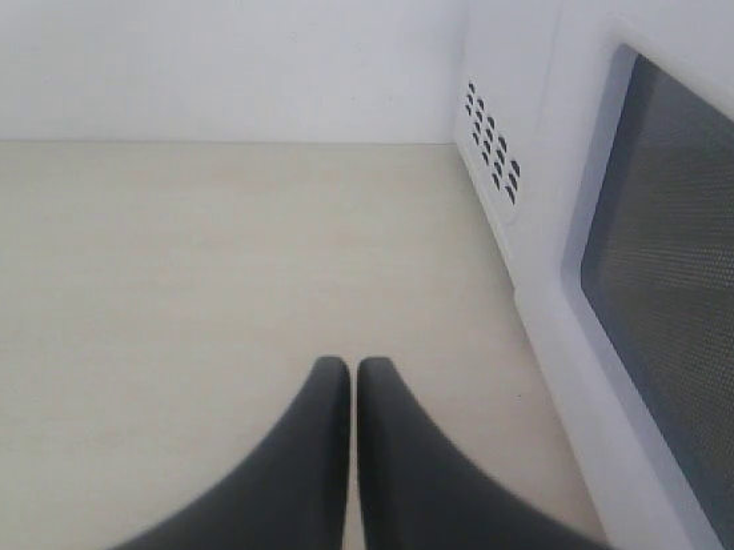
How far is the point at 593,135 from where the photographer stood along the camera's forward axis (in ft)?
1.122

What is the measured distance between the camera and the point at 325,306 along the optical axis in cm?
44.8

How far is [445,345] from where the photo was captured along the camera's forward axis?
0.420 meters

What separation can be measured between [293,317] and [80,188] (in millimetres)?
270

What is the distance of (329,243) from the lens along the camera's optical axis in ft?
1.701

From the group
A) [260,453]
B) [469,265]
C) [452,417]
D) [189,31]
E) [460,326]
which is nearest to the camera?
[260,453]

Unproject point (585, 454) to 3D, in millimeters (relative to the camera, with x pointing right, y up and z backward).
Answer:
(111, -92, -341)

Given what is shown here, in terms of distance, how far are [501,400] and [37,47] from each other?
50.9cm

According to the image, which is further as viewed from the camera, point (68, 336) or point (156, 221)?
point (156, 221)

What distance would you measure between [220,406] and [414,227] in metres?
0.240

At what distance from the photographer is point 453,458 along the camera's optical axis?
8.0 cm

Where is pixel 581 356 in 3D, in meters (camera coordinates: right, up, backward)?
(0.114, -0.043, -0.352)

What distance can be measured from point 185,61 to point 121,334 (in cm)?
30.0

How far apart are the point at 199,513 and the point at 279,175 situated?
22.16 inches

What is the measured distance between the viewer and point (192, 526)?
0.063 meters

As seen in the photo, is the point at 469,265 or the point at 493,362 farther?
the point at 469,265

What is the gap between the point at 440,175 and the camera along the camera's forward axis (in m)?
0.624

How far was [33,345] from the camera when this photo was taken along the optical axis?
0.407m

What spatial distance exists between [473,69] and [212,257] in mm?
281

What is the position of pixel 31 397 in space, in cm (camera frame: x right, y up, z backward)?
(-18.9, -6.9, -37.1)

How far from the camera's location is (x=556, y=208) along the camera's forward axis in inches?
14.84

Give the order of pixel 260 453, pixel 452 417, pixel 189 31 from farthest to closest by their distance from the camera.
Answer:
pixel 189 31
pixel 452 417
pixel 260 453

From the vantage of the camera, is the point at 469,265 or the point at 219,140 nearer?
the point at 469,265
